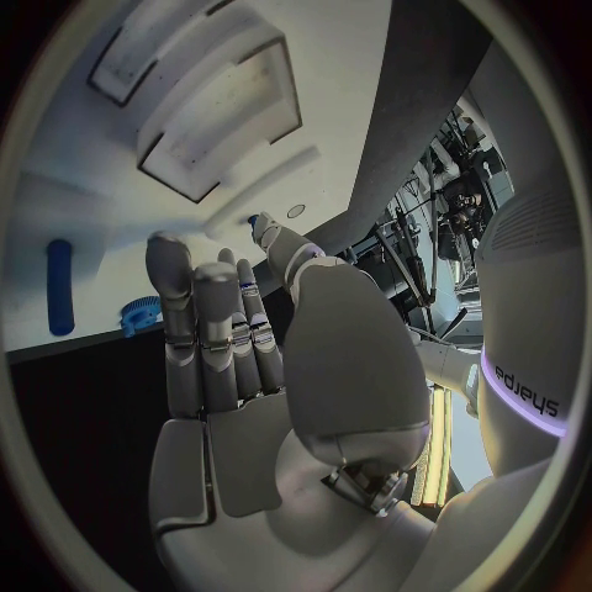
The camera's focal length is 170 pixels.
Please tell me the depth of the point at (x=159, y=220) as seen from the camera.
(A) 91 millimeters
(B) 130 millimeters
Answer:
(A) 91 millimeters
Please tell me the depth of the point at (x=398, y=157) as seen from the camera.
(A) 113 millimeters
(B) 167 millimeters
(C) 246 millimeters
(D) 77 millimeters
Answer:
(B) 167 millimeters
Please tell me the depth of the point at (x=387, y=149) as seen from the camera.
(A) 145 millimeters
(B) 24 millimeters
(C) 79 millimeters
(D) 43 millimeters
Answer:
(A) 145 millimeters
